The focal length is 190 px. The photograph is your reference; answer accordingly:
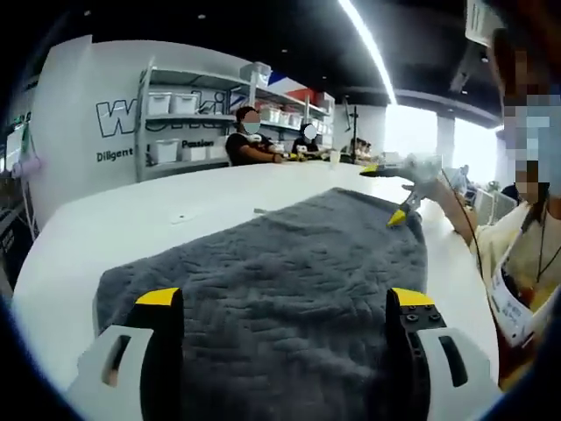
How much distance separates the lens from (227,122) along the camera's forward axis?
2.711 meters

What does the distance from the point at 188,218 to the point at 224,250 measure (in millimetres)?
167

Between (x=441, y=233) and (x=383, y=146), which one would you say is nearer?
(x=441, y=233)

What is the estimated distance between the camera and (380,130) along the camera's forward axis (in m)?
4.718

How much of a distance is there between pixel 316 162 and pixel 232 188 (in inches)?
45.01

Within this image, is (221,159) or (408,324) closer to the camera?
(408,324)

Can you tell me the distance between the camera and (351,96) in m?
4.771

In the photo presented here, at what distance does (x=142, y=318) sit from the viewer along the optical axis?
60mm

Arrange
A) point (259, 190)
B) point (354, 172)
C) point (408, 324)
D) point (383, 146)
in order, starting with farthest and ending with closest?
point (383, 146), point (354, 172), point (259, 190), point (408, 324)

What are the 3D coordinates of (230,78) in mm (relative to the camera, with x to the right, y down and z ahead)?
(-701, -1755, 1952)

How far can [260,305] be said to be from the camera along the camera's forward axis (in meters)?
0.159

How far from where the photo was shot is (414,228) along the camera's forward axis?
335 millimetres

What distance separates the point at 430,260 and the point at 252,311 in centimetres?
29.5

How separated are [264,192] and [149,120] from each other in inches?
83.21

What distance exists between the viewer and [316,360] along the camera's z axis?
0.105 meters

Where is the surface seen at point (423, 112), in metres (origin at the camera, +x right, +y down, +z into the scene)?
(4.027, -2.795, 3.626)

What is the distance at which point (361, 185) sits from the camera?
77.8 centimetres

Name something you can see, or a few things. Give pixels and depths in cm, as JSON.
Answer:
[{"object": "white table", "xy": [131, 219], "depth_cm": 32.5}, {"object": "gray towel", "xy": [289, 263], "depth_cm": 22.3}]
